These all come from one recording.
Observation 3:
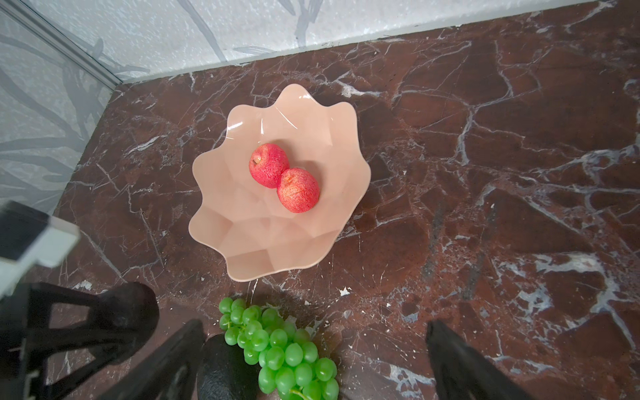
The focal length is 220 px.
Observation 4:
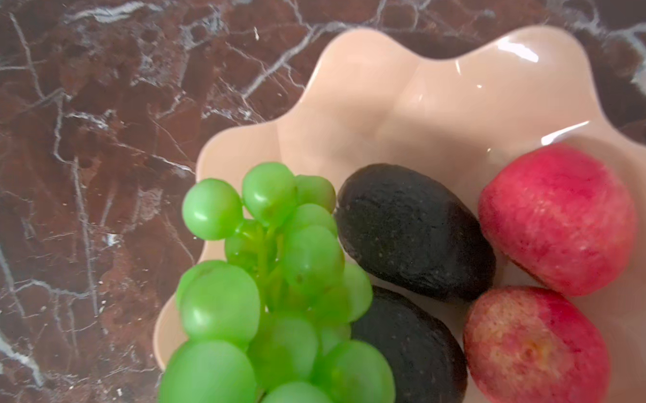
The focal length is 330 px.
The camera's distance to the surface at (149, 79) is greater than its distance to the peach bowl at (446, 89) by 12.0 cm.
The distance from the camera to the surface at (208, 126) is 27.5 cm.
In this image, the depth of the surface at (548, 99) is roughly 16.5 cm.
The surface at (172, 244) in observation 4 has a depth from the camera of 25.4 cm.
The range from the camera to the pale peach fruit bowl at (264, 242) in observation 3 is 31.3 cm.
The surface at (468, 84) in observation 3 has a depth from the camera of 31.7 cm.
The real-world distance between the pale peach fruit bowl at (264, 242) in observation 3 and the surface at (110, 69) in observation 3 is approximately 72.3 cm.
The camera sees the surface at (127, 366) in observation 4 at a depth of 23.5 cm.
